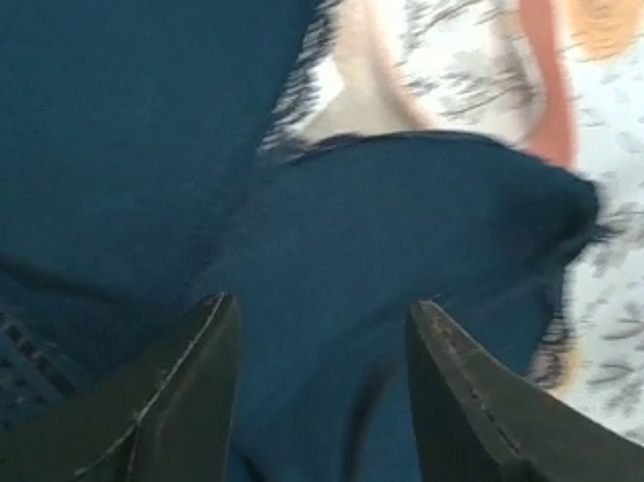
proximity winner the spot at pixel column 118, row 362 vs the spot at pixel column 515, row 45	The spot at pixel column 118, row 362.
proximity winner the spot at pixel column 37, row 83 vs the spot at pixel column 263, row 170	The spot at pixel column 37, row 83.
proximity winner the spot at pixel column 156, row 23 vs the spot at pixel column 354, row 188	The spot at pixel column 156, row 23.
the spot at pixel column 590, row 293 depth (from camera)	30.8 cm.
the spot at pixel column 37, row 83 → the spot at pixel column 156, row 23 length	2.7 cm.
